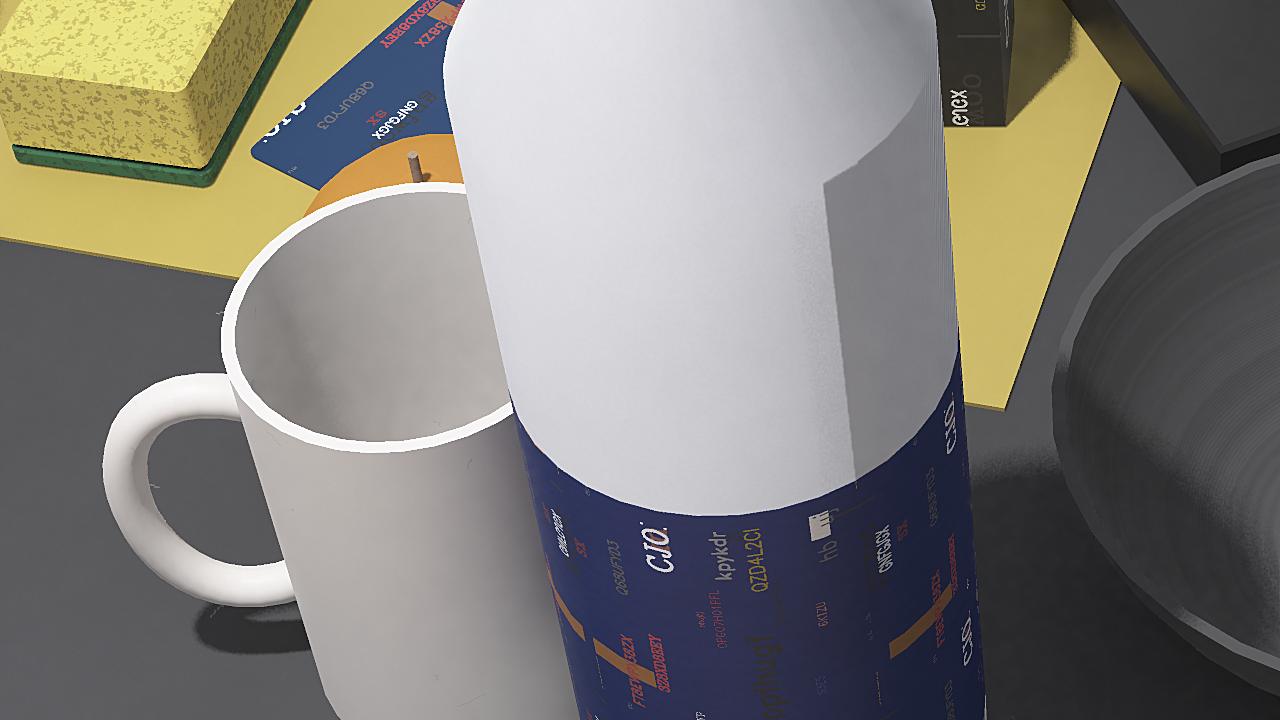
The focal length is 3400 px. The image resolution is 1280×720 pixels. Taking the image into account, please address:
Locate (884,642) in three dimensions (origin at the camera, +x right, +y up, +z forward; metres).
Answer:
(0.048, -0.056, 0.670)

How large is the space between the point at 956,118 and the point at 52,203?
0.817 feet

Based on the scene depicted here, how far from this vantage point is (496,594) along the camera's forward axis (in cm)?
74.7

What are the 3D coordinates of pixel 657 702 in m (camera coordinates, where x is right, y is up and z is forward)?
(0.004, -0.069, 0.681)

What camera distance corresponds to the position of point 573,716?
78.8cm

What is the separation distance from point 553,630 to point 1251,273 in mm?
197

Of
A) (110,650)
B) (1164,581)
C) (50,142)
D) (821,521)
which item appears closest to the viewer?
(821,521)

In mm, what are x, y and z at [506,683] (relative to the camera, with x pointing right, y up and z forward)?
(-30, -73, 769)

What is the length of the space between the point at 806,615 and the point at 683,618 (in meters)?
0.024

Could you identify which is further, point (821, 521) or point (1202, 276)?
point (1202, 276)

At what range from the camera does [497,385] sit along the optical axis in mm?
807

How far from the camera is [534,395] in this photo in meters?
0.633

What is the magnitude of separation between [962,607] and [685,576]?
7.5 centimetres

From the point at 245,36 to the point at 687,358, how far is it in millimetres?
373

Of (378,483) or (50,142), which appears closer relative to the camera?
(378,483)

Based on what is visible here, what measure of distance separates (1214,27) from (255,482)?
277 mm

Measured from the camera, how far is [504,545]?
73.7 centimetres

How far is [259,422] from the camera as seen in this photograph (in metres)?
0.723

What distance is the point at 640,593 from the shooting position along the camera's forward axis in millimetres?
655

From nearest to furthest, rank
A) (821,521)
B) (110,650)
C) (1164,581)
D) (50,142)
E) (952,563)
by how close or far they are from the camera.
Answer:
(821,521) → (952,563) → (1164,581) → (110,650) → (50,142)

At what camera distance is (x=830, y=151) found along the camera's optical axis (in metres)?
0.576

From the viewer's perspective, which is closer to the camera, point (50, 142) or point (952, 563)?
point (952, 563)

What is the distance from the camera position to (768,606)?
2.132ft
